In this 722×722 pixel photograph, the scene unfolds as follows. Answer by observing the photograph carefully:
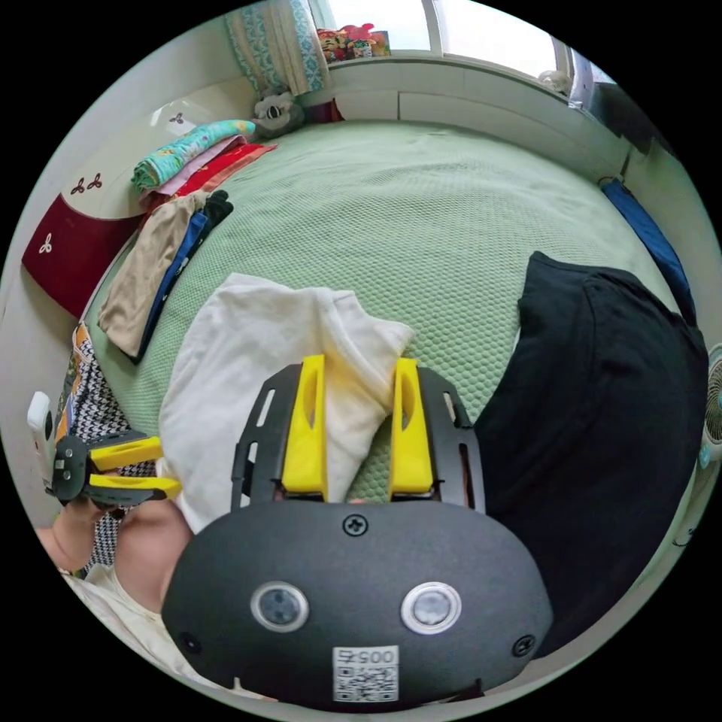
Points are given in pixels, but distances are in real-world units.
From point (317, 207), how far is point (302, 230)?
64mm

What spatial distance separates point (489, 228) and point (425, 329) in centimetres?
20.6

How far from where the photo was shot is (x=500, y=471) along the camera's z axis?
0.347 feet

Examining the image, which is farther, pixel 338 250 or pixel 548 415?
pixel 338 250

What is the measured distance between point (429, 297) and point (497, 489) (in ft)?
0.58

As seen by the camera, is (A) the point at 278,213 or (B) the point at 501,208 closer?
(B) the point at 501,208

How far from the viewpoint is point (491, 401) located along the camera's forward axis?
14.3 centimetres

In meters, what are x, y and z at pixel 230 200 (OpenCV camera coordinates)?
(-0.362, -0.447, 0.391)

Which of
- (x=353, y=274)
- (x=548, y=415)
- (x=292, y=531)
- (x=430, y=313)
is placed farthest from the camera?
(x=353, y=274)

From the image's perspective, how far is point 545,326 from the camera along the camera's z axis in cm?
12.9

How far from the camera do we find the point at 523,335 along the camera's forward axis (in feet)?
0.48

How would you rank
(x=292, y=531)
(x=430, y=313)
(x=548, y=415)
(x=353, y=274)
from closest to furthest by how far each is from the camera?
(x=292, y=531) → (x=548, y=415) → (x=430, y=313) → (x=353, y=274)

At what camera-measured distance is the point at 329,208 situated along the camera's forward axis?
28.4 centimetres

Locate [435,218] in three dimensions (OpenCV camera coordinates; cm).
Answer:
(10.2, -21.2, 24.9)

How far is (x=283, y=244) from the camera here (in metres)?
0.27

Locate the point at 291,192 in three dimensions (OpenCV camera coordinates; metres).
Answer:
(-0.152, -0.361, 0.333)

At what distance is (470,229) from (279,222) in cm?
30.1

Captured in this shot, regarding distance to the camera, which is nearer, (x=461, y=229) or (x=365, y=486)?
(x=365, y=486)

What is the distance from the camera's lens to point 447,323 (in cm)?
18.7

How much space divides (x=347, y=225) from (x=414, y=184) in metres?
0.17

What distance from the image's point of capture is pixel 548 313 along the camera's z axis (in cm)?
13.1

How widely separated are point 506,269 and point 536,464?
0.21 meters

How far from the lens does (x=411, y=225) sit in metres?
0.25
